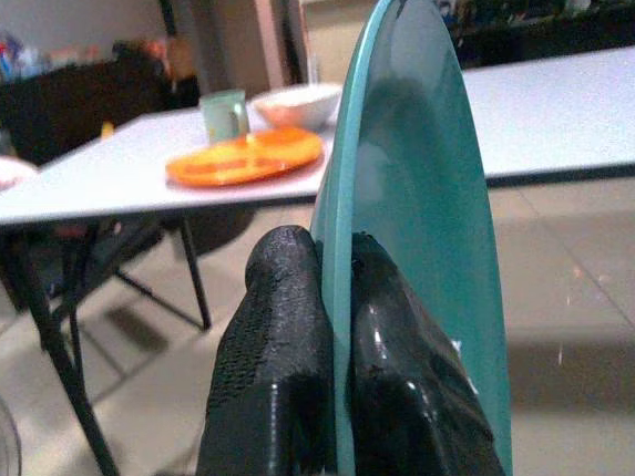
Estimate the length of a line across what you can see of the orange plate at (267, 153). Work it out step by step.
True size ~ 21.9 cm
Endpoints: (170, 177), (321, 140)
Apparent size = sqrt((321 - 170)**2 + (177 - 140)**2) = 155 px
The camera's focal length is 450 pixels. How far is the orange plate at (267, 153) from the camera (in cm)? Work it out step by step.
Depth = focal length * true size / apparent size = 450 * 21.9 / 155 = 63.6 cm
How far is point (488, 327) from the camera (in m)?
0.20
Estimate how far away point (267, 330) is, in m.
0.06
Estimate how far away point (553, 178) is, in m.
0.48
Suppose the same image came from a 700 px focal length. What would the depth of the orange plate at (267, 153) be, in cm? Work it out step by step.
Depth = focal length * true size / apparent size = 700 * 21.9 / 155 = 98.9 cm
